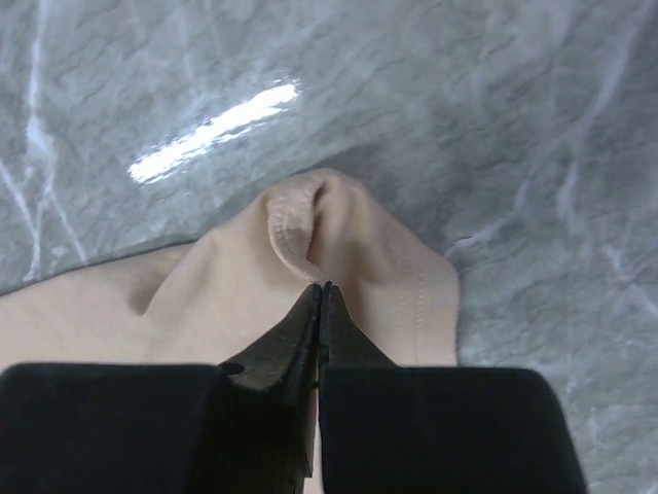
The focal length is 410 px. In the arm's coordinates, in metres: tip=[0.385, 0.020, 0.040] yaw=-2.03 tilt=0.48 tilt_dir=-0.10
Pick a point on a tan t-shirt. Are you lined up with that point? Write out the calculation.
Tan t-shirt: pixel (365, 252)
Where the gripper would land: (334, 269)
Gap right in the picture ≈ 0.013 m
Gap up in the picture ≈ 0.008 m
Picture right, in the arm's axes = (cos(yaw), sin(yaw)) = (cos(-2.03), sin(-2.03)) = (-0.443, -0.896)
Picture up, in the arm's axes = (-sin(yaw), cos(yaw)) = (0.896, -0.443)
Move = gap right × picture right + gap up × picture up = 0.013 × (-0.443, -0.896) + 0.008 × (0.896, -0.443) = (0.001, -0.015) m
Target = tip + move = (0.385, 0.020) + (0.001, -0.015) = (0.386, 0.005) m
Length of the move = √(0.001² + (-0.015)²) = 0.015 m
Lined up (within 0.02 m)? 0.015 < 0.02, so yes
